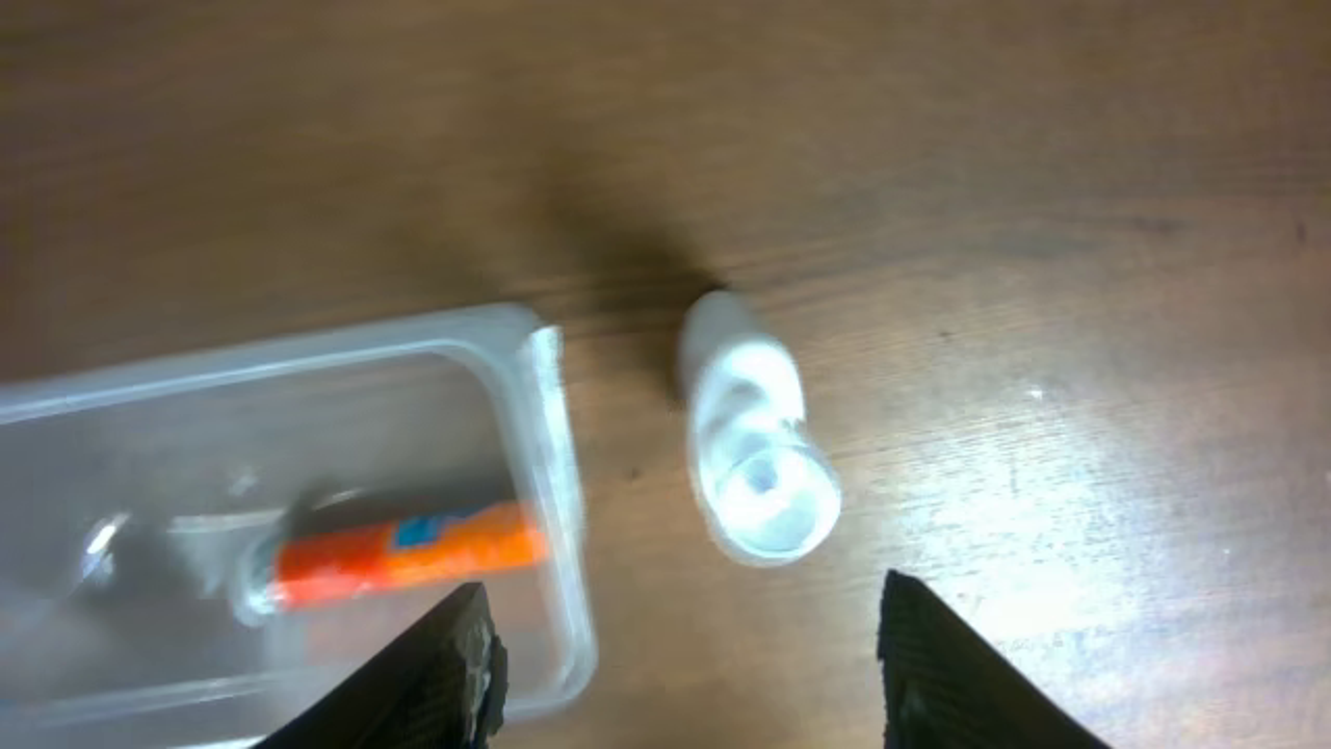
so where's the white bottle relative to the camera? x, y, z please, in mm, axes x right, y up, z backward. (28, -28, -181)
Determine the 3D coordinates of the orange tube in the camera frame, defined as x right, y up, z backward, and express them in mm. (-91, -72, -275)
